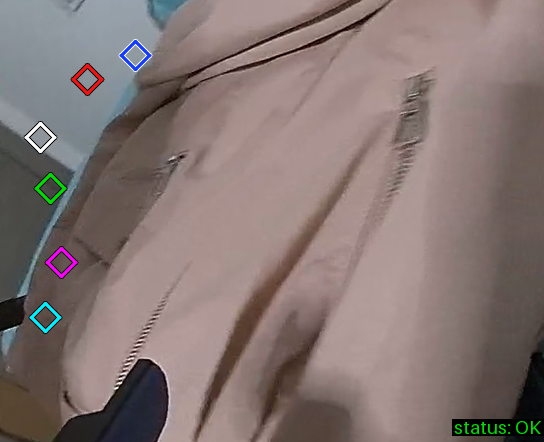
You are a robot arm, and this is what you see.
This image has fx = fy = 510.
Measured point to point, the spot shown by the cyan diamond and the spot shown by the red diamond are 85.9 centimetres apart.
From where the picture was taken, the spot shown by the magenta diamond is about 37.3 centimetres away.
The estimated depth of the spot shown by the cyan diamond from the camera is 34.2 centimetres.
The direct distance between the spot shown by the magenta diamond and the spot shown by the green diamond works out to 124.2 centimetres.
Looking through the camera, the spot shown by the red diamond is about 106.3 centimetres away.
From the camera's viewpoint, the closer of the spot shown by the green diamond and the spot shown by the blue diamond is the spot shown by the blue diamond.
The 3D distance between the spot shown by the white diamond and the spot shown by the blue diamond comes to 75.5 centimetres.
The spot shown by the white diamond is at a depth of 147.5 centimetres.
